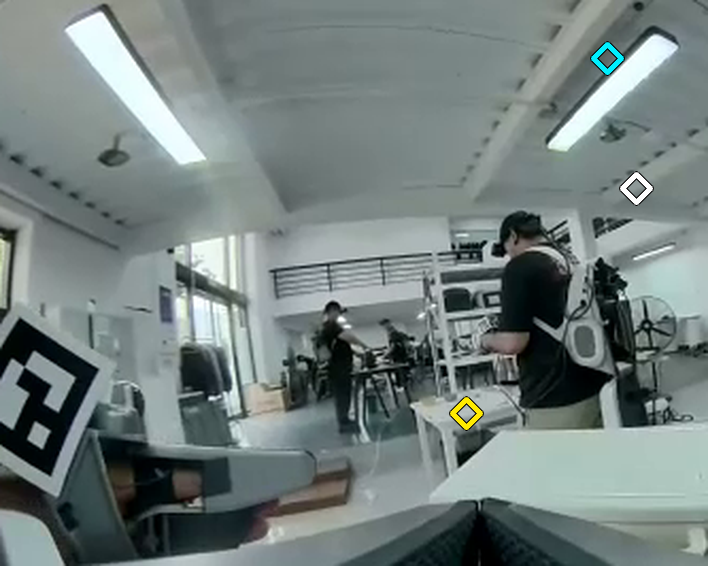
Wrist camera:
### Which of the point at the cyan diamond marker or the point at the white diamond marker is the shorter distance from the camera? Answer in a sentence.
In the comparison between the point at the cyan diamond marker and the point at the white diamond marker, the closer to the camera is the point at the cyan diamond marker.

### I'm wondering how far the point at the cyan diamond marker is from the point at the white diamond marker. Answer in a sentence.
The real-world distance between the point at the white diamond marker and the point at the cyan diamond marker is approximately 2.18 meters.

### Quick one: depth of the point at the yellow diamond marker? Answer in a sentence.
The estimated depth of the point at the yellow diamond marker from the camera is 1.69 meters.

